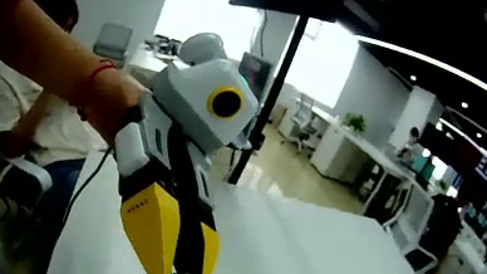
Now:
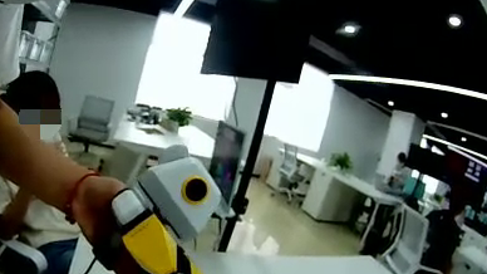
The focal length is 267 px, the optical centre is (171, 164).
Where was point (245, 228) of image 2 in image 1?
[252, 170]
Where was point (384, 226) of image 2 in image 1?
[388, 198]
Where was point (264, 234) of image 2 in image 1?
[269, 180]
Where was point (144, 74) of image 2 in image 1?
[166, 6]
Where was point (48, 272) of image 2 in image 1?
[52, 191]
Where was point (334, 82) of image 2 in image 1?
[360, 43]
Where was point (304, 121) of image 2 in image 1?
[324, 75]
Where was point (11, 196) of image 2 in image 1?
[21, 113]
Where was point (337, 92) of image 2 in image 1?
[361, 54]
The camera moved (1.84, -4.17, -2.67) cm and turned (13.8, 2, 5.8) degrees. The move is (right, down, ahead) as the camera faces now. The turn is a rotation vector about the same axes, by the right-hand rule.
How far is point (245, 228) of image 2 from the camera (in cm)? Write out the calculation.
In image 1: (252, 170)
Lens distortion: small
Without the rotation = (252, 170) rotated by (-13.8, -2, -5.8) degrees = (248, 227)
Parallax in x = 248 − 245 = 3 px, too small to triangulate
Depth by eye ≈ 286.3 cm
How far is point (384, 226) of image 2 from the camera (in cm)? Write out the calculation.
In image 1: (388, 198)
Lens distortion: too large to triangulate
Depth by eye ≈ 322.7 cm
